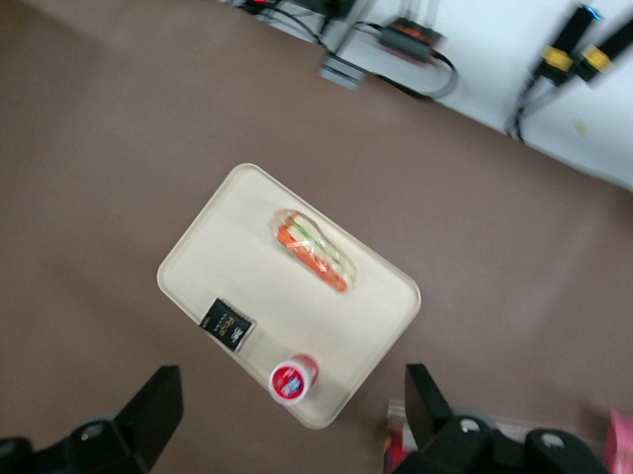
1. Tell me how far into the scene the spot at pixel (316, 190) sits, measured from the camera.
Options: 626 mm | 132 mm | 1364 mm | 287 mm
626 mm
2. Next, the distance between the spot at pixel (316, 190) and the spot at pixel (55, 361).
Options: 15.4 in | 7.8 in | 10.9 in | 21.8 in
21.8 in
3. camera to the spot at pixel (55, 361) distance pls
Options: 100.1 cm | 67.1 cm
67.1 cm
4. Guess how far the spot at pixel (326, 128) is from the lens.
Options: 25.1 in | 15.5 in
25.1 in
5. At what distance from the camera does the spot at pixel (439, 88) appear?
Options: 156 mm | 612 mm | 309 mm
612 mm
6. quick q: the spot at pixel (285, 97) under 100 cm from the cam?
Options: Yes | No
Yes
